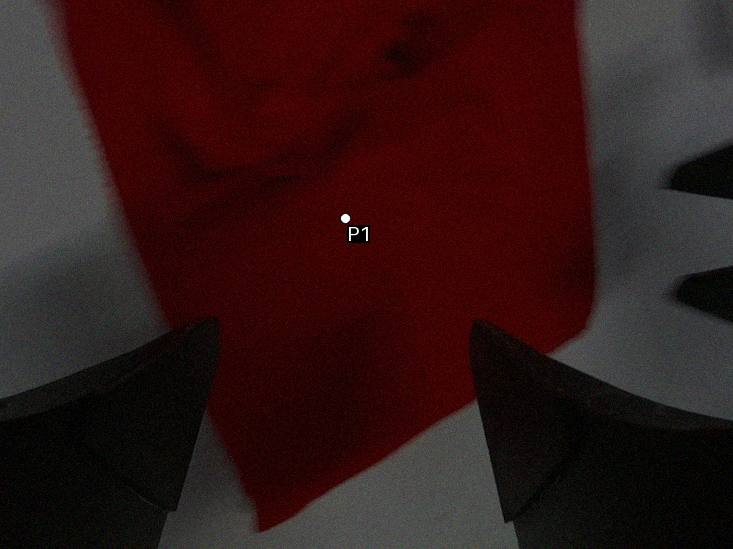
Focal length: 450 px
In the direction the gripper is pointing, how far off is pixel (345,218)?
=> 70 mm
